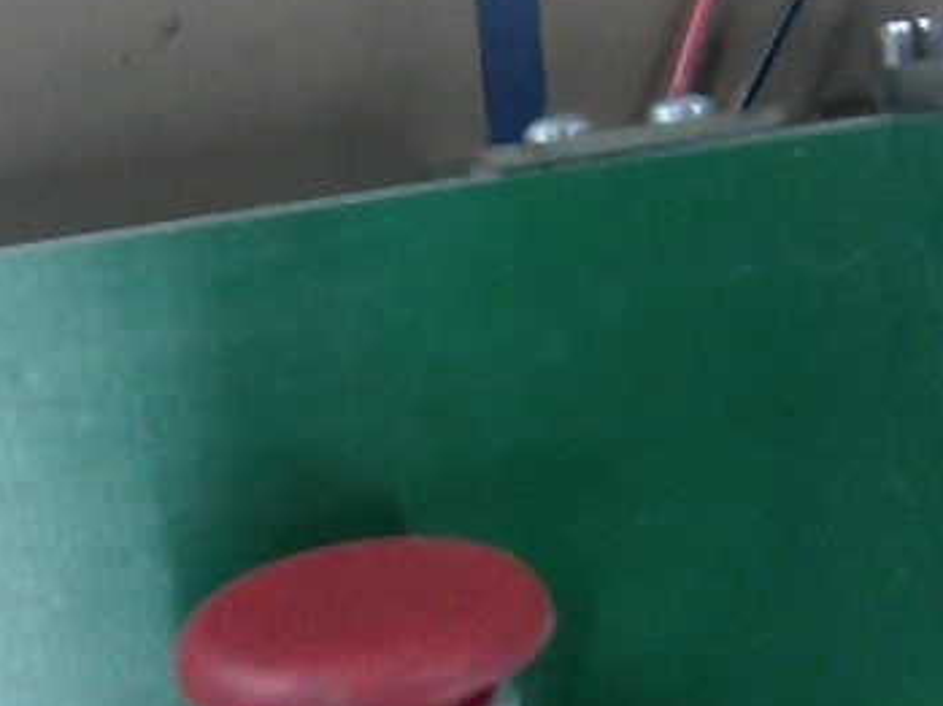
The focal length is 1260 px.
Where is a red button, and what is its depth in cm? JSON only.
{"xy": [371, 647], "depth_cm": 12.9}
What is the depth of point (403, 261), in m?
0.146
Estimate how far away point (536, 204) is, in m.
0.144
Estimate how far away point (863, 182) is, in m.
0.143
